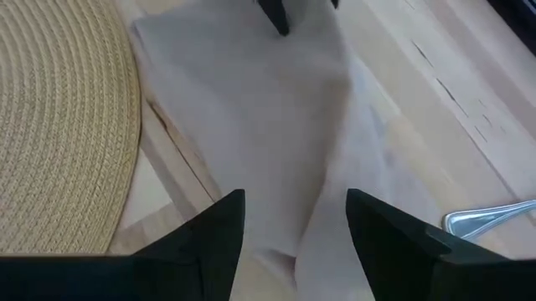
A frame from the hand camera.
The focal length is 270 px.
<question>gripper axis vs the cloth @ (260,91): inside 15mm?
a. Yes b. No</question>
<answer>b. No</answer>
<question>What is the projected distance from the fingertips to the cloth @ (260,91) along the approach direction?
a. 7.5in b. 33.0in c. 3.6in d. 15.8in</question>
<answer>c. 3.6in</answer>
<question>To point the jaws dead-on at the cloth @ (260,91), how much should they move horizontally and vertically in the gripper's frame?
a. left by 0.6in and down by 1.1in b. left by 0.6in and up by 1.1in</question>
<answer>b. left by 0.6in and up by 1.1in</answer>
